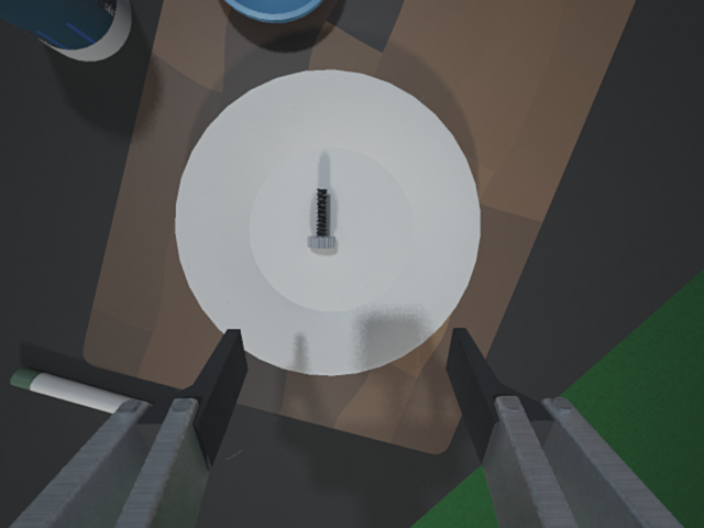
[request] distance from camera to the bolt at (321, 233)? Answer in meters. Roughly is fine. Leave out the unit.
[reply] 0.22
[request] how far the marker at (68, 389) from the bolt at (321, 233)
Answer in meters. Roughly is fine. Leave out the unit.
[reply] 0.21
[request] what is distance of the plate at (372, 215) to the camera
Answer in meters. Roughly is fine. Leave out the unit.
[reply] 0.23
